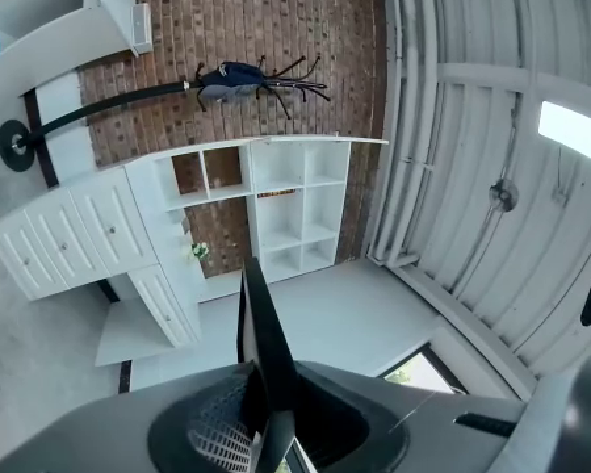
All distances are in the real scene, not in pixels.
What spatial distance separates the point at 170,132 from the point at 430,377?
299.8cm

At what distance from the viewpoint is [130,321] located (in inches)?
43.04

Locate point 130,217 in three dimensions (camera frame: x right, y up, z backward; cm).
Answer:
(-59.7, 9.1, -59.2)

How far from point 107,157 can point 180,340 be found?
125.5cm

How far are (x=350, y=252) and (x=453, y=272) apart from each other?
3.773 feet

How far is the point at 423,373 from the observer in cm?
154.7

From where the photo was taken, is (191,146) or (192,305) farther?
(192,305)

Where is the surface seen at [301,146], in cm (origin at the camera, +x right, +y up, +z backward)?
(4.4, 56.6, -122.9)

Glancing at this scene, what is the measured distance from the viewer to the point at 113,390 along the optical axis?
0.808 m

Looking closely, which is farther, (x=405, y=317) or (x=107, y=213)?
(x=405, y=317)

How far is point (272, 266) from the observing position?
1695 millimetres

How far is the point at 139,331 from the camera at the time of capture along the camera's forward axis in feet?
3.370

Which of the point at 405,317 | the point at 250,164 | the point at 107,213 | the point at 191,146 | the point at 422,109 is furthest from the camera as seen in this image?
the point at 405,317

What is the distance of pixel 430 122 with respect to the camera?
1.375 meters

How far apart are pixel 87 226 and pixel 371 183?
7.244 feet

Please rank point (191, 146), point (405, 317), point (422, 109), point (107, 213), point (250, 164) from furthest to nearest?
point (405, 317)
point (422, 109)
point (250, 164)
point (191, 146)
point (107, 213)

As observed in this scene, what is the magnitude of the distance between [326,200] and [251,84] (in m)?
1.002

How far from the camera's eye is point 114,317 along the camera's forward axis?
110.0 centimetres

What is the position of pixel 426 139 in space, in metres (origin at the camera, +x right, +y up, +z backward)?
(1.053, 0.798, -1.440)

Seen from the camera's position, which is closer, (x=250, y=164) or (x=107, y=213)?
(x=107, y=213)

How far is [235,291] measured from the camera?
1435 millimetres

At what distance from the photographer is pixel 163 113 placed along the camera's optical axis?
0.996m

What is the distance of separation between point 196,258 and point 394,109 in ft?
6.709
